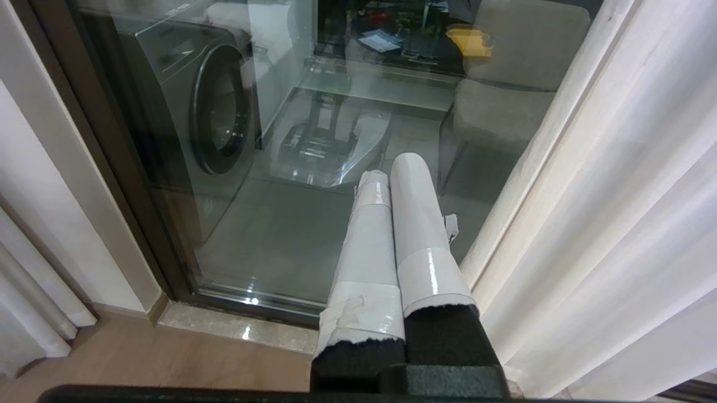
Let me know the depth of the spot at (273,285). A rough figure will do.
116 cm

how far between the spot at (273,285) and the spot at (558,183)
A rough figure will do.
93 cm

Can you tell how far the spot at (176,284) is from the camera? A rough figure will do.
119 cm

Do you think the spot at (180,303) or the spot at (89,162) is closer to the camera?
the spot at (89,162)

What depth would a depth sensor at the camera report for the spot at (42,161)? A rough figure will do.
73 cm

